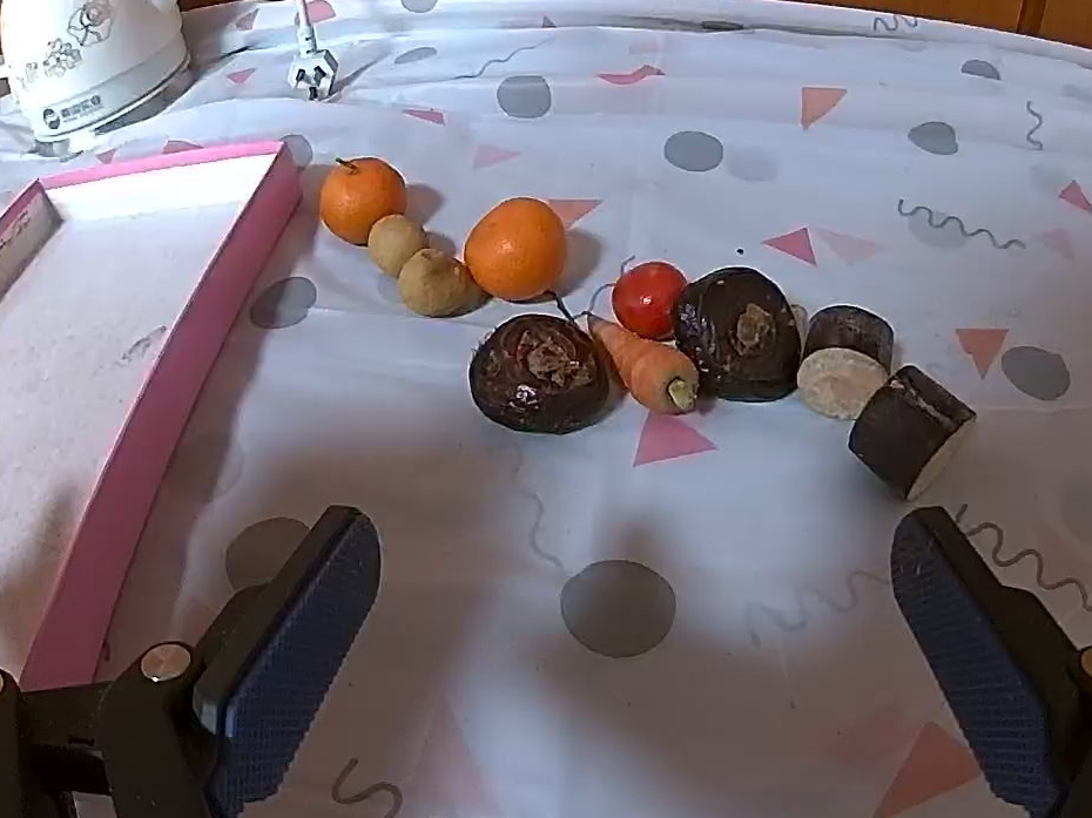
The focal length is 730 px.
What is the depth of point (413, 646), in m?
0.173
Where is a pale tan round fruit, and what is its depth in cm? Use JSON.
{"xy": [430, 285], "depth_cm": 26.3}
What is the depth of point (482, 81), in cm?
39.3
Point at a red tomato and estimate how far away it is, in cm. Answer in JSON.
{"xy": [646, 296], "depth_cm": 25.8}
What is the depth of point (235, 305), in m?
0.265
